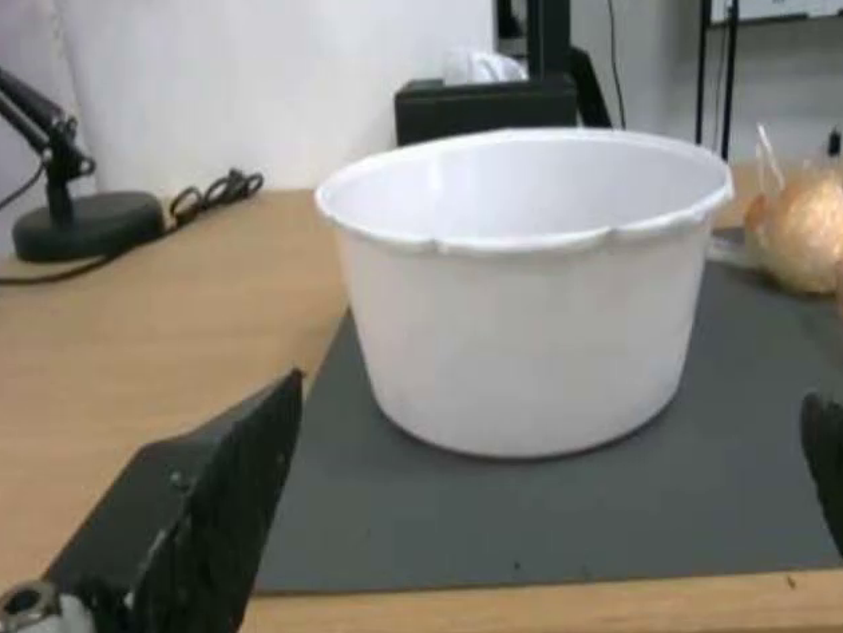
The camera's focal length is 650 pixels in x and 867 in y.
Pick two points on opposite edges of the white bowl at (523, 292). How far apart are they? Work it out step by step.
Real size ≈ 17.6 cm
Edges: (354, 315), (702, 269)
Size in the image = √((702 − 354)² + (315 − 269)²) = 351 px
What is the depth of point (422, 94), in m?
0.701
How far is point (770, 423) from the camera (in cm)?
34.3
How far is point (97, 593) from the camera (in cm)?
7.5
